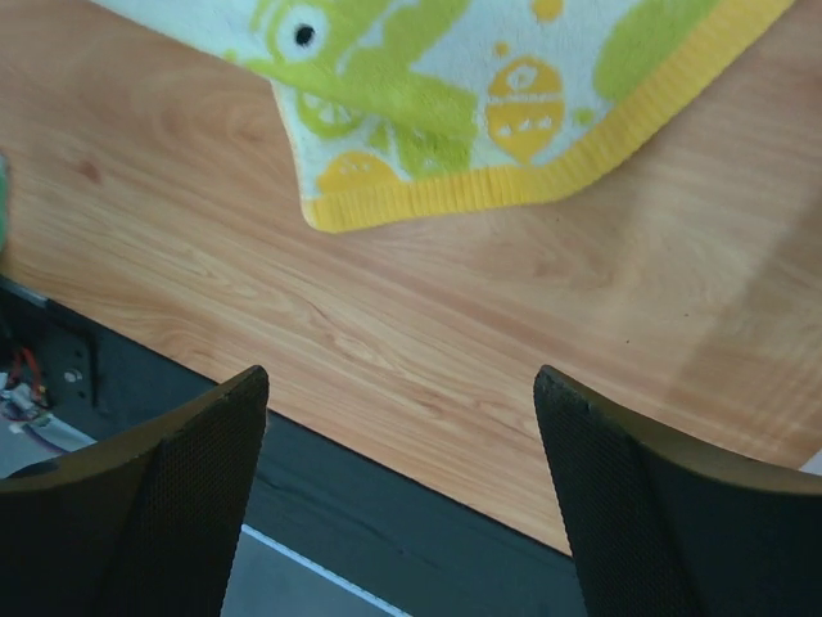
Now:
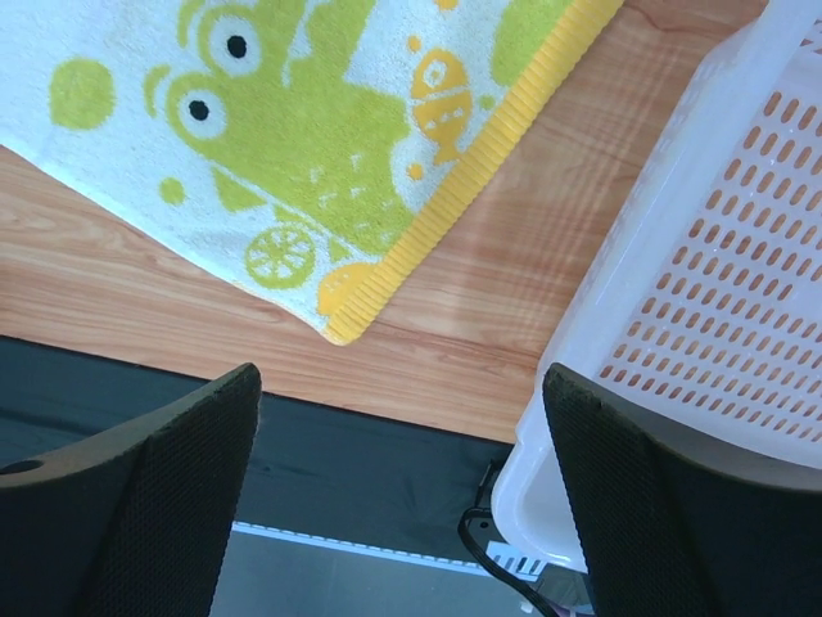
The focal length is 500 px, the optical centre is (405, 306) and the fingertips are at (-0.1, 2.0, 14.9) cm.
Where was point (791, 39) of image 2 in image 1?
out of view
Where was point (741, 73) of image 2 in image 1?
out of view
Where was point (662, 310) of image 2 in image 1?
out of view
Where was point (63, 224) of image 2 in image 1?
[263, 294]
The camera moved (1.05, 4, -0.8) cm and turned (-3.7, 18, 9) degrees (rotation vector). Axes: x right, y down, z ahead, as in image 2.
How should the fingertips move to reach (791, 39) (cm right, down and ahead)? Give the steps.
Match in image 1: out of view, so can't triangulate
Depth ≈ 15.6 cm
Right of the camera ≈ 12.2 cm
Down from the camera ≈ -8.5 cm
From the fingertips = (right, down, depth) − fingertips = (12.2, -8.5, 15.6) − (-0.1, 2.0, 14.9) = (12.3, -10.5, 0.7) cm
Is that point where the fingertips would close? no
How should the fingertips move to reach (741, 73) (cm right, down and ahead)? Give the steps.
Match in image 1: out of view, so can't triangulate
Depth ≈ 15.5 cm
Right of the camera ≈ 10.6 cm
Down from the camera ≈ -7.3 cm
From the fingertips = (right, down, depth) − fingertips = (10.6, -7.3, 15.5) − (-0.1, 2.0, 14.9) = (10.7, -9.3, 0.6) cm
Is that point where the fingertips would close? no
